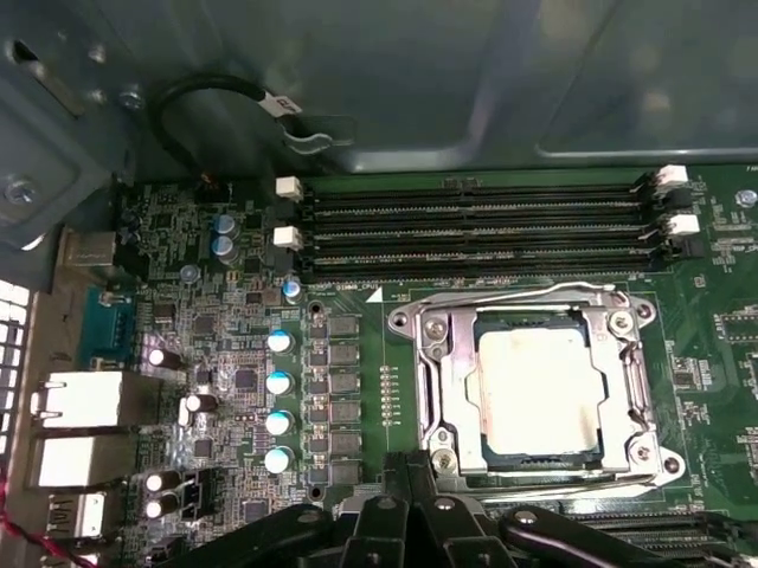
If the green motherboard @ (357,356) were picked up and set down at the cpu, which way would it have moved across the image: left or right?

right

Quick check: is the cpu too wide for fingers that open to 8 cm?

No.

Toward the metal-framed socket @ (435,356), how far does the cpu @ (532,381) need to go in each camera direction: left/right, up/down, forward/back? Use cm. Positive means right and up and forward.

[-3.4, +0.8, +0.7]

